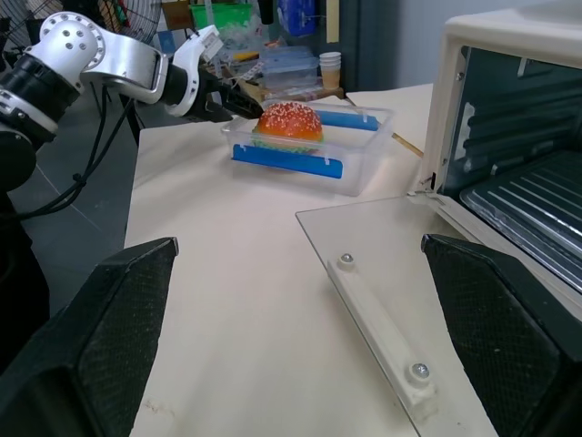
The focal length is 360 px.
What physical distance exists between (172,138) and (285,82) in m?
0.610

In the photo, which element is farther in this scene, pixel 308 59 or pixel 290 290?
pixel 308 59

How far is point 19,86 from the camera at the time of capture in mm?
336

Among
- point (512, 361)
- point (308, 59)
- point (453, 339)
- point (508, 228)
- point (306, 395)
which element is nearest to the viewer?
point (512, 361)

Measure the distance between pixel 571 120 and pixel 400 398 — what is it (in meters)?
0.336

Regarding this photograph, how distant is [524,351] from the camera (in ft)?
0.206

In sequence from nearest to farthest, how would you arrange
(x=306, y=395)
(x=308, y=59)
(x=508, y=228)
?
1. (x=306, y=395)
2. (x=508, y=228)
3. (x=308, y=59)

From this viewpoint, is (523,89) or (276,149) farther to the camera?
(276,149)

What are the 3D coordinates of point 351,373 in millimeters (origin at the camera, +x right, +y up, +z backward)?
(45, -105, -240)

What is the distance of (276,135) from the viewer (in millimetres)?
444

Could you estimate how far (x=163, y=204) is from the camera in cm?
44.3

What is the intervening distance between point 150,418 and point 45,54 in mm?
340

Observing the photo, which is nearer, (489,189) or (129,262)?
(129,262)

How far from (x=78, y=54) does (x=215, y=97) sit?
16.2 cm

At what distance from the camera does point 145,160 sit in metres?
0.547

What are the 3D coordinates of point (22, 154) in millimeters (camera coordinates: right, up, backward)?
(-250, 60, -339)

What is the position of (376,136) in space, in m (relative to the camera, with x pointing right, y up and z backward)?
(0.108, 0.095, -0.421)

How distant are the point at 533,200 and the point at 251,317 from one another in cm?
26.9

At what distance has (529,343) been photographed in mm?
62

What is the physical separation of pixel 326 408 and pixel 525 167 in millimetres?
302

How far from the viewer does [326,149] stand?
397mm

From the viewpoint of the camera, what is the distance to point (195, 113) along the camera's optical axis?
45.1cm

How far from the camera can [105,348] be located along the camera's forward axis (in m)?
0.062
